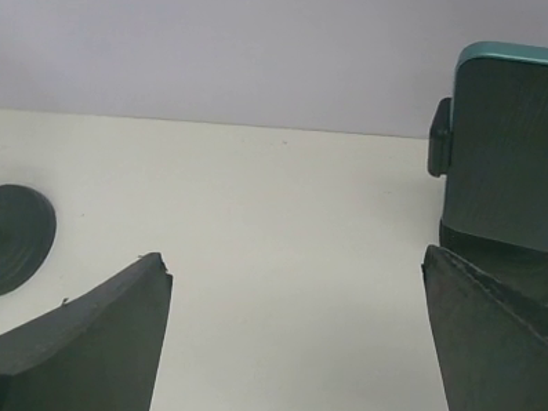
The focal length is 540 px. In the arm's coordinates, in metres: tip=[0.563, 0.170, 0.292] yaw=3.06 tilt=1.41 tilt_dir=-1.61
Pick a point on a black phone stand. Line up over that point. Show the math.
Black phone stand: pixel (545, 277)
Going straight down, the gripper lands at: (389, 409)
Gap right in the picture ~ 0.118 m
Gap up in the picture ~ 0.082 m
Picture right, in the arm's axes = (cos(yaw), sin(yaw)) = (cos(3.06), sin(3.06)) = (-0.997, 0.082)
Picture up, in the arm's axes = (-sin(yaw), cos(yaw)) = (-0.082, -0.997)
Move = gap right * picture right + gap up * picture up = 0.118 * (-0.997, 0.082) + 0.082 * (-0.082, -0.997) = (-0.124, -0.072) m
Goal = tip + move = (0.563, 0.170) + (-0.124, -0.072) = (0.439, 0.098) m
Distance to move = sqrt((-0.124)**2 + (-0.072)**2) = 0.143 m
Lined up already (within 0.02 m)? 0.143 >= 0.02, so no
